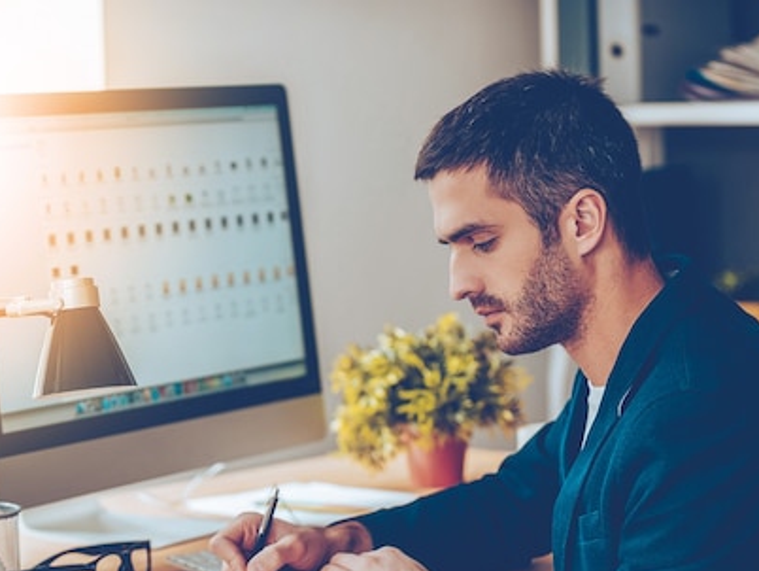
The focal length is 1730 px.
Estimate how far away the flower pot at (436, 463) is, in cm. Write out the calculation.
Endpoints: (405, 458), (465, 458)
Real size: about 7.8 cm
Size in pixels = 465 - 405 = 60 px
Distance from the camera = focal length * real size / size in pixels = 1730 * 7.8 / 60 = 224.9 cm
